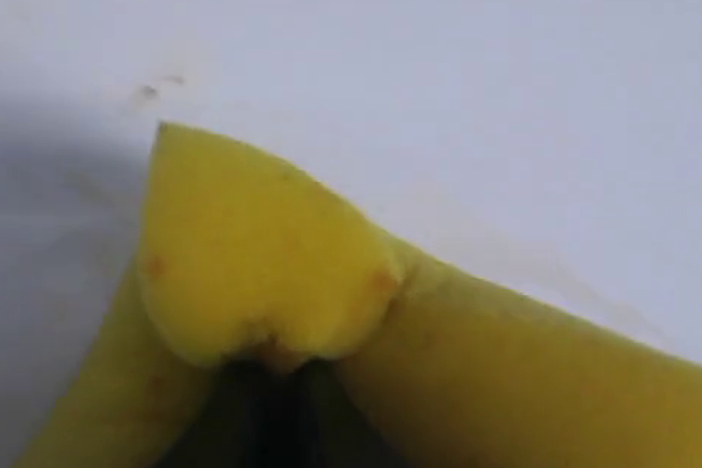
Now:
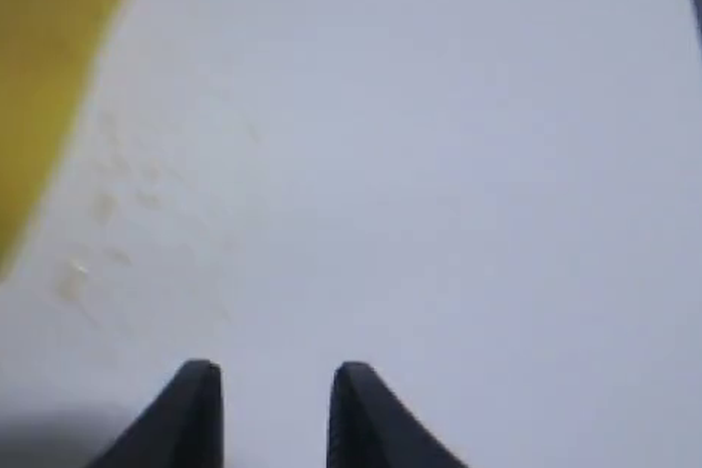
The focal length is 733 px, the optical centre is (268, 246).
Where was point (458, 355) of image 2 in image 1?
out of view
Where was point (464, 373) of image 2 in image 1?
out of view
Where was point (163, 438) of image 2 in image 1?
on the gripper
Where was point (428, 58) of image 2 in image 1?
out of view
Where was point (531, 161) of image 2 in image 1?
out of view
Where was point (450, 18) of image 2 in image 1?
out of view
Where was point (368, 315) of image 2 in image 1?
out of view
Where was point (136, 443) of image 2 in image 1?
on the gripper
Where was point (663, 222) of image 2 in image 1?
out of view
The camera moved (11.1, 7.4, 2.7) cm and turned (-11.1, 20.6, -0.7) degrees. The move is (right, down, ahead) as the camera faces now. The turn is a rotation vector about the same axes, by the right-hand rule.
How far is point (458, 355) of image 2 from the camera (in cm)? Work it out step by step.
In image 1: out of view, so can't triangulate
Depth by eye ≈ 29.2 cm
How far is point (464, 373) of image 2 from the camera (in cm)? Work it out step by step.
In image 1: out of view, so can't triangulate
Depth by eye ≈ 29.2 cm
